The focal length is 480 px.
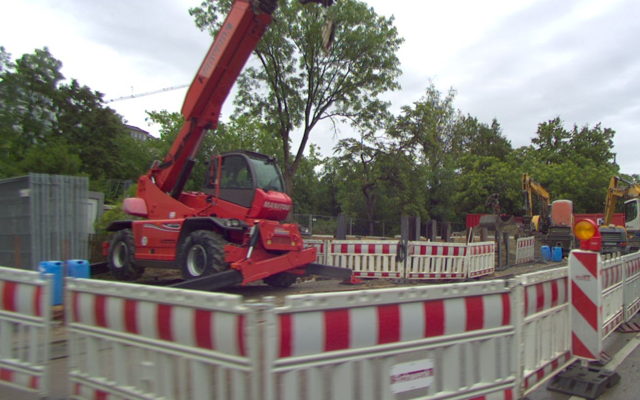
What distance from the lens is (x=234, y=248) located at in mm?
9075

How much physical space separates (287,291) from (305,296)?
695mm

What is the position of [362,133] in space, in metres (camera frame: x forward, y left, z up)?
(35.85, -3.24, 4.78)

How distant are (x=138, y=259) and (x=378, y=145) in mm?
23660

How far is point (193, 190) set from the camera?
41.5 feet

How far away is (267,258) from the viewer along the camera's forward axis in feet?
31.1

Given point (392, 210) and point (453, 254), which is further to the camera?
point (392, 210)

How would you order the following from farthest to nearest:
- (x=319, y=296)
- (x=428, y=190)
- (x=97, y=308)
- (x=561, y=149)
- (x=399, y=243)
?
(x=561, y=149) > (x=428, y=190) > (x=399, y=243) > (x=319, y=296) > (x=97, y=308)

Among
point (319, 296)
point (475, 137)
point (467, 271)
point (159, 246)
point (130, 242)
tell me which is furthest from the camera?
point (475, 137)

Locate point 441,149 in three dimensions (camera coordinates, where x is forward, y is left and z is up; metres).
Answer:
(31.64, -8.20, 3.24)

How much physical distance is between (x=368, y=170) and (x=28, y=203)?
26953 millimetres

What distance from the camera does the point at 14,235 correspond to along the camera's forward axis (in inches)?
336

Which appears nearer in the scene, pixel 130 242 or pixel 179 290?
pixel 179 290

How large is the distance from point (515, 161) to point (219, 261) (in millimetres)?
40009

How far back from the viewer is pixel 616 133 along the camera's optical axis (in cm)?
5606

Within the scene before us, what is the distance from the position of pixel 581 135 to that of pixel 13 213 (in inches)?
2206

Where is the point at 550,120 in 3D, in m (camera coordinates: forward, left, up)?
(51.53, -25.47, 8.48)

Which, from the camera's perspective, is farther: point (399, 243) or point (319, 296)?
point (399, 243)

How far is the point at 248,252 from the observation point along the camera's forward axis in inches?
364

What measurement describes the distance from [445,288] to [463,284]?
50 centimetres

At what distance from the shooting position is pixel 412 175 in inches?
1310

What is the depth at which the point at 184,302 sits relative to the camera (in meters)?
8.50

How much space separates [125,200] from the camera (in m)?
12.5
